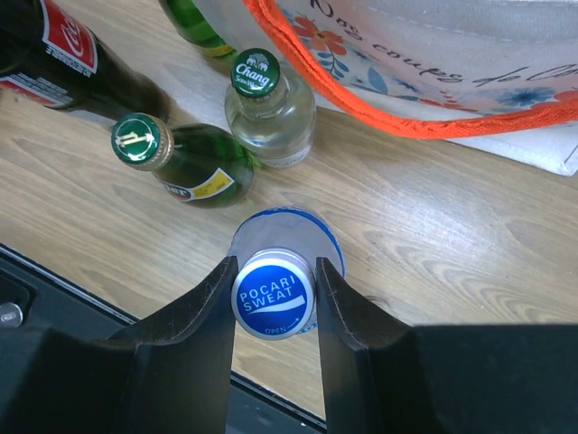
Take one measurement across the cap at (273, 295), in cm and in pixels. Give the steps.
Real size ≈ 3.3 cm
Endpoints: (273, 248), (273, 339)
Size in pixels = 339 − 248 = 91 px
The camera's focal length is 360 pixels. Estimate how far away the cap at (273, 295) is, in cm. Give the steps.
Depth = focal length × real size / size in pixels = 360 × 3.3 / 91 = 13.1 cm
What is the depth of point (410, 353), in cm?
3.8
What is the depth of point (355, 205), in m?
0.351
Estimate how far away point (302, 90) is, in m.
0.226
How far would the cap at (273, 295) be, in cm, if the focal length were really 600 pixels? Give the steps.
Depth = focal length × real size / size in pixels = 600 × 3.3 / 91 = 21.8 cm
